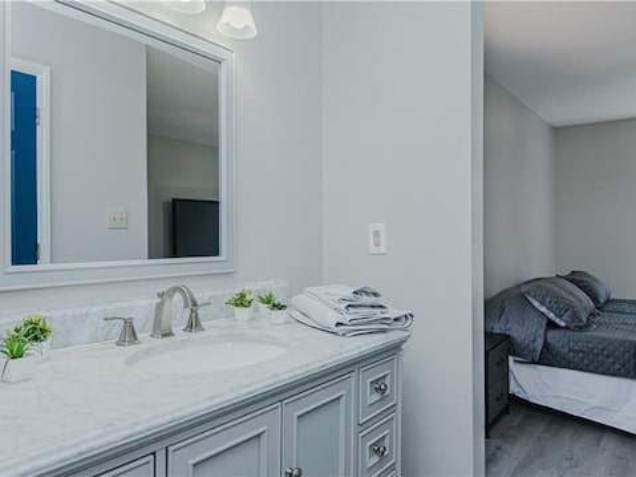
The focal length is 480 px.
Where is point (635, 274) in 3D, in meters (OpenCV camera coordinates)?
(3.42, 0.39, 5.04)

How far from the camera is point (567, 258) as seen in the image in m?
5.45

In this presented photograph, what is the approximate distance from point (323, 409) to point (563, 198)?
5.28m

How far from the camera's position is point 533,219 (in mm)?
4749

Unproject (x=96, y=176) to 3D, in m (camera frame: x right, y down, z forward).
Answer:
(-0.59, -0.17, 1.32)

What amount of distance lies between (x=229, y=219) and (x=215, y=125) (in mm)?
315

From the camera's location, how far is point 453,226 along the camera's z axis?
1.73 m

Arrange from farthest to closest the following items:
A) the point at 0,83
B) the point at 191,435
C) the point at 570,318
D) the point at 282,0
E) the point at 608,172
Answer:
the point at 608,172 > the point at 570,318 > the point at 282,0 > the point at 0,83 > the point at 191,435

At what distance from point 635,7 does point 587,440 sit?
2462 millimetres

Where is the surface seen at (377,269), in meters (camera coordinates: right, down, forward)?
(0.24, 0.12, 1.91)

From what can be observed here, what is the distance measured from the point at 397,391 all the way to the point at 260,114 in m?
1.07

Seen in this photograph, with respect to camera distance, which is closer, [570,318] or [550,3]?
[550,3]

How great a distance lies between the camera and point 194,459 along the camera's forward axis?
0.86 metres

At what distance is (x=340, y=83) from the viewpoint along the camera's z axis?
2027 mm

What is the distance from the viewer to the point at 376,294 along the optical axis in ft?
5.02

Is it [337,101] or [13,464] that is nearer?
[13,464]

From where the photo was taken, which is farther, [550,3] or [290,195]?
[550,3]

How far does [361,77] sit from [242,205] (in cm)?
75

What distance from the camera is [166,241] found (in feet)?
4.88

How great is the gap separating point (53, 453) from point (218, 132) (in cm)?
116

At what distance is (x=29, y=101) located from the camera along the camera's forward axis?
1.17m

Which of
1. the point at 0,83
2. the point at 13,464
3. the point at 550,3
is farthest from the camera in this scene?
the point at 550,3

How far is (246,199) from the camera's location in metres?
1.72
